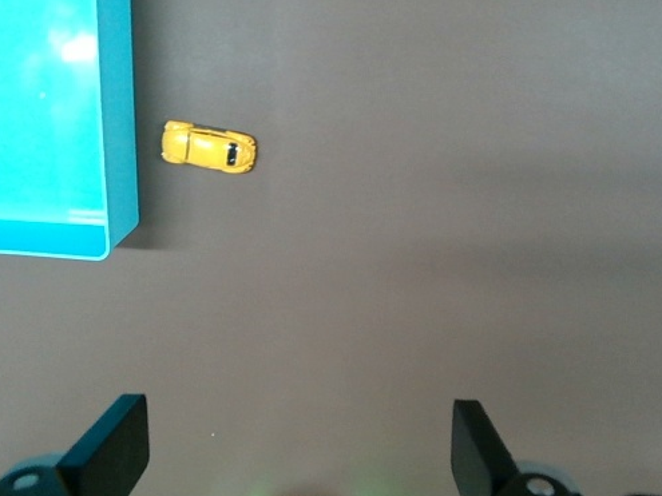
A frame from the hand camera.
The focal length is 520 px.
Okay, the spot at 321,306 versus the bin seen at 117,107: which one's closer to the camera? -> bin seen at 117,107
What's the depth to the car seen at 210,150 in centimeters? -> 57.2
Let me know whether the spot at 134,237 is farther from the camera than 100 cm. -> No.
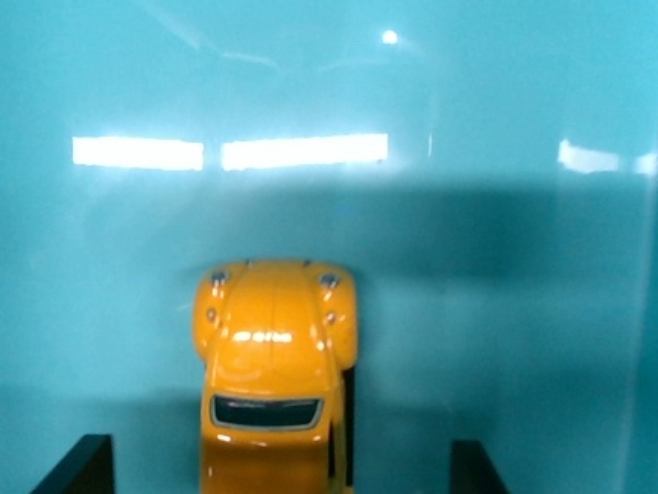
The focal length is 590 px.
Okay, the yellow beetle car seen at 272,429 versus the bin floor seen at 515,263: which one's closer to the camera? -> yellow beetle car
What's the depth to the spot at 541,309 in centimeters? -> 18.6
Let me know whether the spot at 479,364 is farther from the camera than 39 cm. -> No.
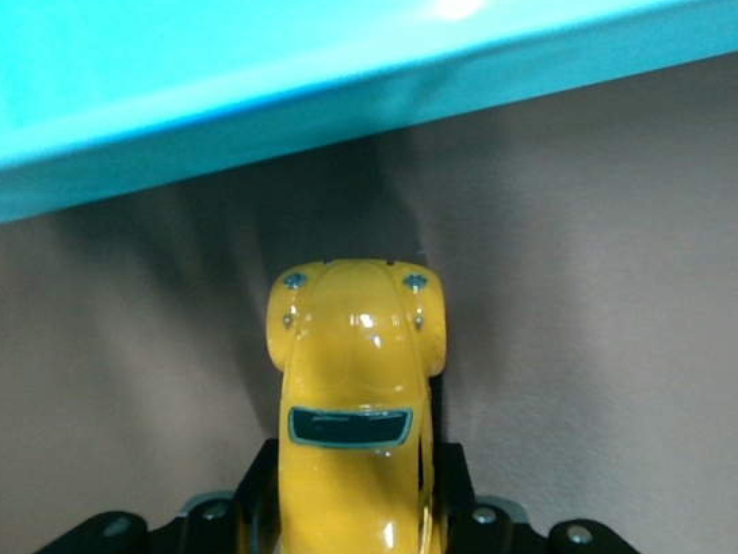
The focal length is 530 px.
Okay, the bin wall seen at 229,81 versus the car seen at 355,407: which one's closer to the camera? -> bin wall
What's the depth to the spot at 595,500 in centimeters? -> 16.3
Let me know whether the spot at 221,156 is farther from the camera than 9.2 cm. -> Yes.
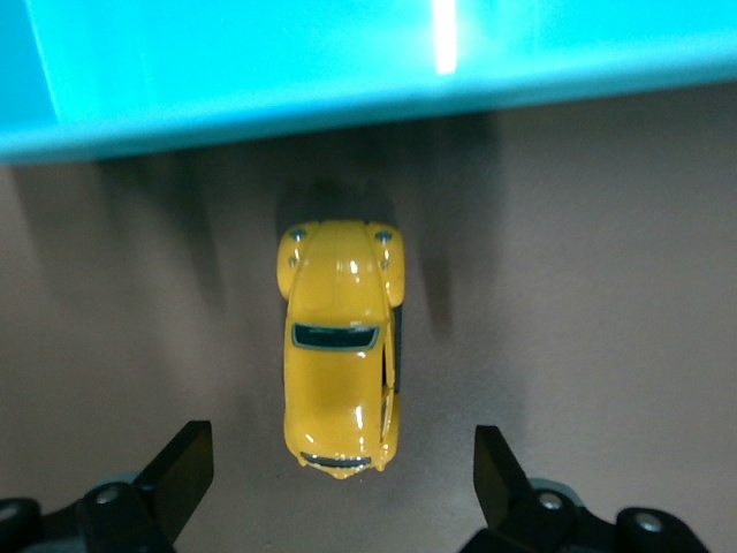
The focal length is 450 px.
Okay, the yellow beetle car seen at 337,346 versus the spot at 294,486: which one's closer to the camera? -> yellow beetle car seen at 337,346
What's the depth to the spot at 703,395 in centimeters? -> 18.7
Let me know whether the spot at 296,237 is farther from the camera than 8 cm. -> Yes.
